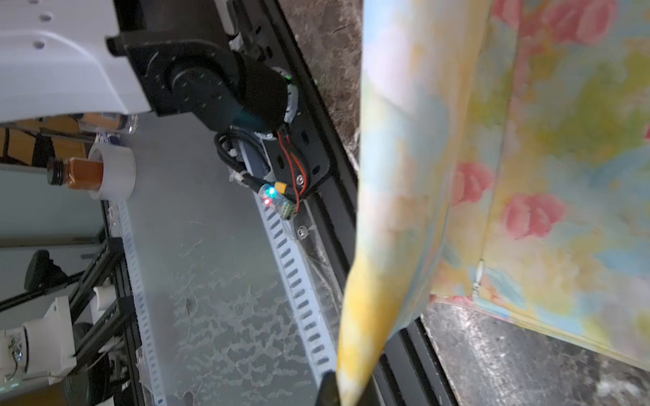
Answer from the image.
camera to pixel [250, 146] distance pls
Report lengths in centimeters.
Roughly 38.4 centimeters.
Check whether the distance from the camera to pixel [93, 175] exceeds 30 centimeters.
Yes.
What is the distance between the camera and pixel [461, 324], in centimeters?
It's roughly 21.3 centimeters from the lens.
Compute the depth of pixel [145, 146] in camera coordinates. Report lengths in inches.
Pixel [145, 146] sits about 22.1 inches away.
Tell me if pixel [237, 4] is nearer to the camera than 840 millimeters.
Yes.
